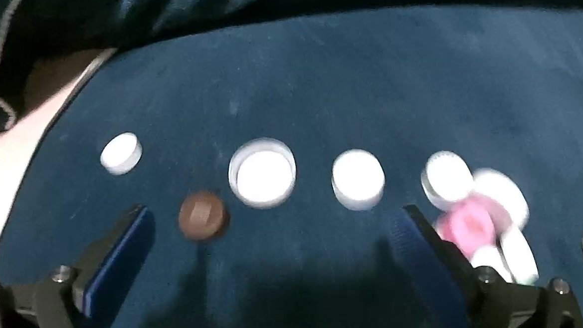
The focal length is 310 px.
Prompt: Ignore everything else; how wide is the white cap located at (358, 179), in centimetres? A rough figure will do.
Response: 3cm

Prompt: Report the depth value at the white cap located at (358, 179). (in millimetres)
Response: 169mm

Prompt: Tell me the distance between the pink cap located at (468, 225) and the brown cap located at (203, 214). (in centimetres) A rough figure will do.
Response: 15cm

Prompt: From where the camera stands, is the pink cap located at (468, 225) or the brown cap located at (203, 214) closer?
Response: the pink cap

